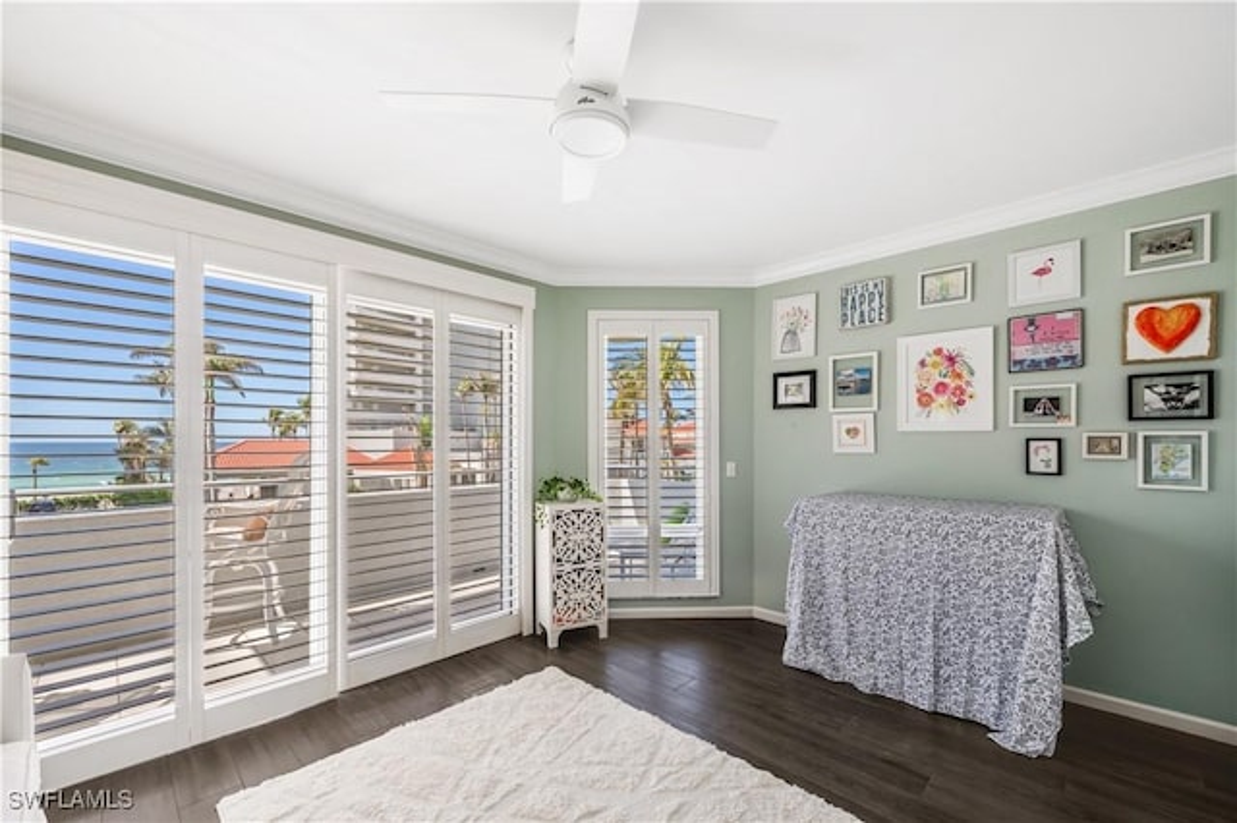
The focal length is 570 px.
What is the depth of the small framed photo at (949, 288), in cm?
332.2
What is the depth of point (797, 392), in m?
4.027
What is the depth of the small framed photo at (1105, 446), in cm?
278.7
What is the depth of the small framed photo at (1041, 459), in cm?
296.3
